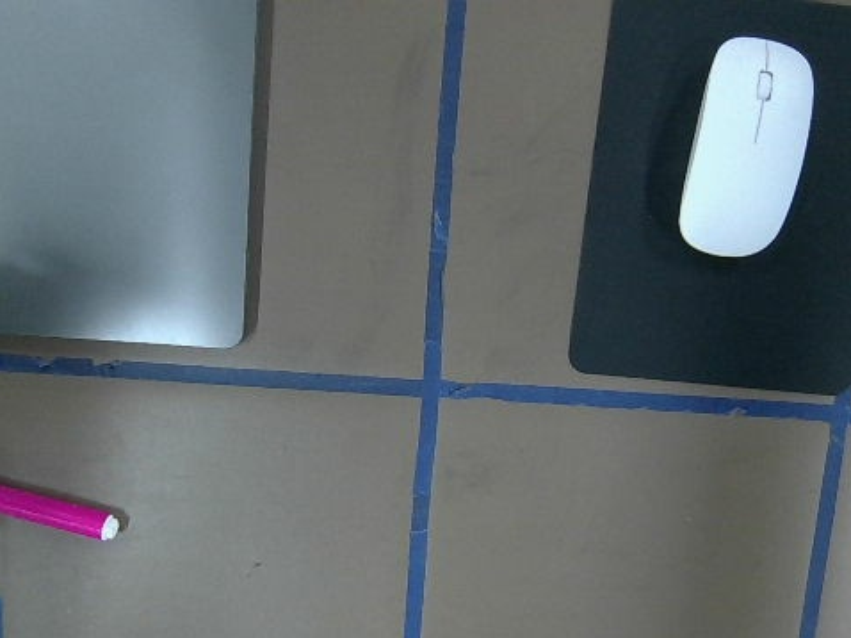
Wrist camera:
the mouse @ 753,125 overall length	11.2 centimetres.
